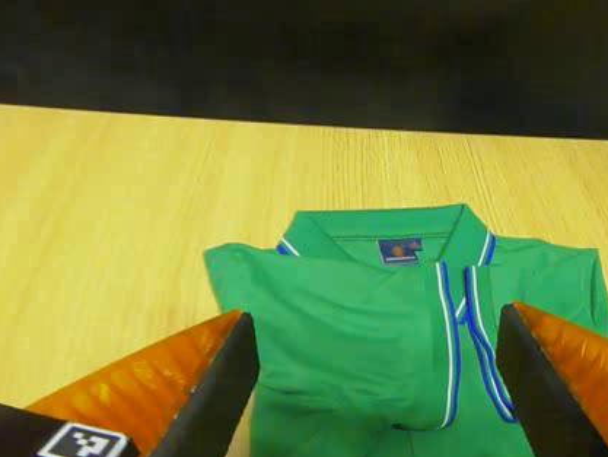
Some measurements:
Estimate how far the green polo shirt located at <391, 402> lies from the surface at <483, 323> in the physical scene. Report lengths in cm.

8.9 centimeters

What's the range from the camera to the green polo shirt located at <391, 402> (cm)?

26.3 centimeters

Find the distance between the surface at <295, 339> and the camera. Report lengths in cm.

29.2 centimeters

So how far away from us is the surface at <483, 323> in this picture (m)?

0.296 meters

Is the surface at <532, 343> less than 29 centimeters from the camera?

yep

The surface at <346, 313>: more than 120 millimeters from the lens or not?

yep

